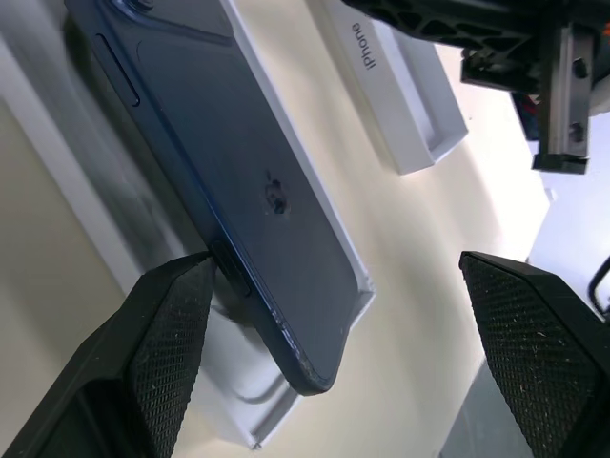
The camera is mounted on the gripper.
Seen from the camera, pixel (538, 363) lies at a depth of 6.9 cm.
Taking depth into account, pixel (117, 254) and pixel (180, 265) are 3.4 cm apart.
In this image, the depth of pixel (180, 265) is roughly 8.4 cm.
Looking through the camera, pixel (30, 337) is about 10.1 cm away.
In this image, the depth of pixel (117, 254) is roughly 10.6 cm.
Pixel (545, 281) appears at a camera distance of 7.4 cm.
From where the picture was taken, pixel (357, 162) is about 25.1 cm away.
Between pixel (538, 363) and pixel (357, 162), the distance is 19.6 cm.
